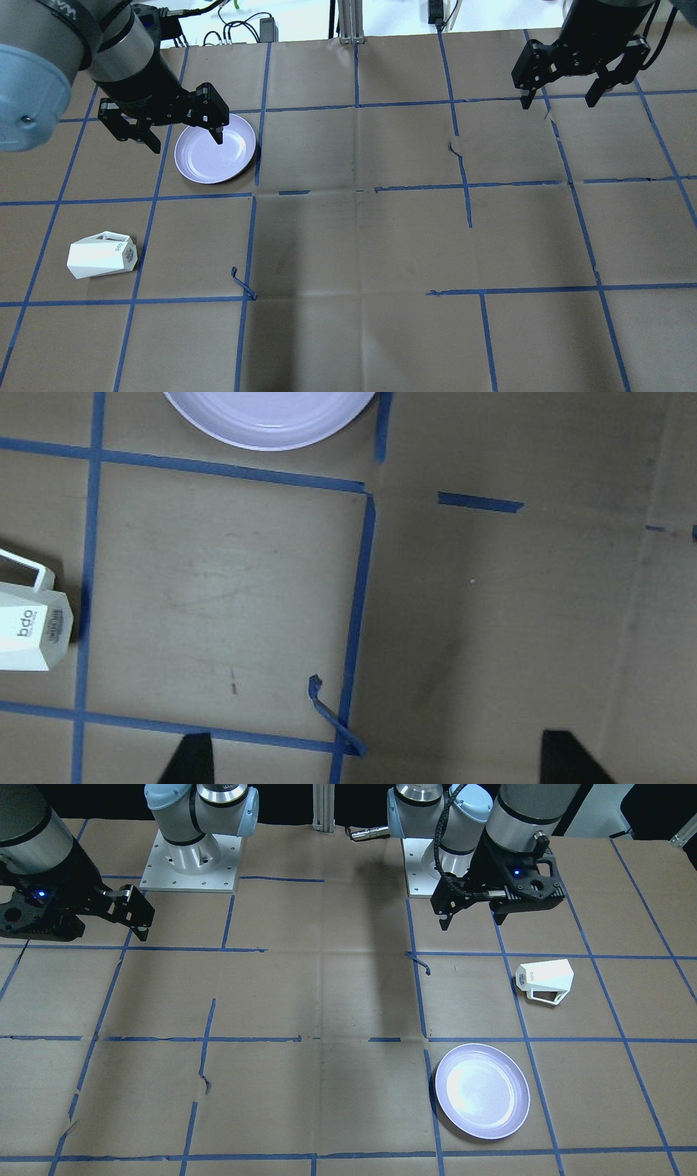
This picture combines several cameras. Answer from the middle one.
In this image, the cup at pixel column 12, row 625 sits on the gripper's left.
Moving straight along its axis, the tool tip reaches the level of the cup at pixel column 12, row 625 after 25.4 cm.
